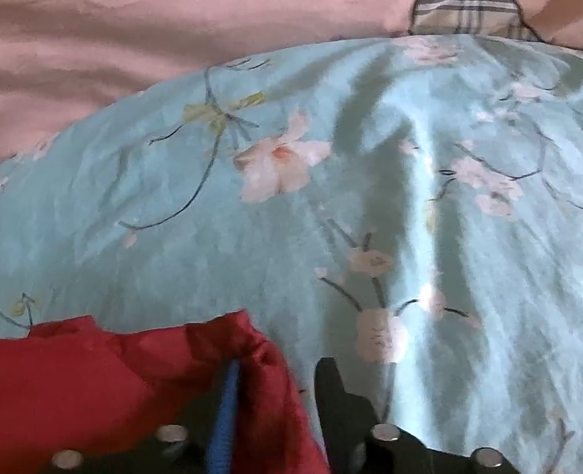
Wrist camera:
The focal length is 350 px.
When the point at (371,319) and the point at (344,35) are compared by distance to the camera, the closer is the point at (371,319).
The point at (166,36) has a depth from the camera of 25 cm.
The point at (124,271) and the point at (344,35) are 27 cm apart.
Of the point at (399,277) and the point at (84,5), the one farther from the camera is the point at (84,5).
The depth of the point at (124,271) is 20 cm.
In the real scene, the point at (84,5) and the point at (166,36) are separated by 8 cm, point to point.
